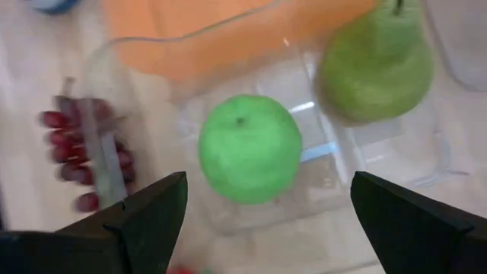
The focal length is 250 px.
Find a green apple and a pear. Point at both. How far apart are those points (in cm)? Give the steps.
Green apple: at (249, 148), depth ≈ 16.1 cm
Pear: at (378, 68), depth ≈ 17.2 cm
Offset in the image plane ≈ 10.6 cm
Depth offset = 17.2 − 16.1 = 1.1 cm
Total distance = √(offset in the image plane² + depth offset²) = √(10.6² + 1.1²) = 10.7 cm
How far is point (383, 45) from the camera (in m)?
0.165
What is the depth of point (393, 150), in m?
0.223
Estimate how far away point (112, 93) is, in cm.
25.9
